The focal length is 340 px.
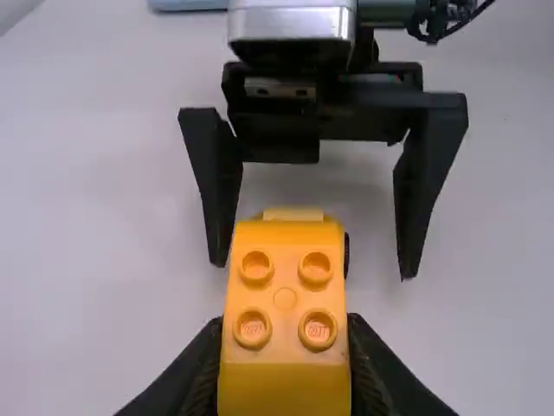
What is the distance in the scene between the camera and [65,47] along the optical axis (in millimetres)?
390

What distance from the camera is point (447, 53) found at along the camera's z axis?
13.34 inches

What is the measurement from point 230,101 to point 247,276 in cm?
12.1

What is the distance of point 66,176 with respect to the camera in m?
0.262

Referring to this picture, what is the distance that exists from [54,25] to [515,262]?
0.553 metres

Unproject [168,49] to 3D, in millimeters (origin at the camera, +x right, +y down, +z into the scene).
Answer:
(-129, -179, 373)

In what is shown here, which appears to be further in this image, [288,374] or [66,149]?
[66,149]

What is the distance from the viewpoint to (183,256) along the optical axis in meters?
0.213

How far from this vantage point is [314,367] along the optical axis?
79 millimetres

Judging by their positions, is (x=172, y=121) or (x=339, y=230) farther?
(x=172, y=121)

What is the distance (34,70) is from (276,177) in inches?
12.37

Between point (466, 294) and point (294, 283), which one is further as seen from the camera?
point (466, 294)

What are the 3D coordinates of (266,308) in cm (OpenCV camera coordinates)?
(-0.5, 2.5, 8.6)

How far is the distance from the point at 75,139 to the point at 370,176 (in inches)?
9.83

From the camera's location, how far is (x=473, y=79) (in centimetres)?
31.0

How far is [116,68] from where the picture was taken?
13.99 inches

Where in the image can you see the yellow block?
(286,377)

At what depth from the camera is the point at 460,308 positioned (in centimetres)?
18.4
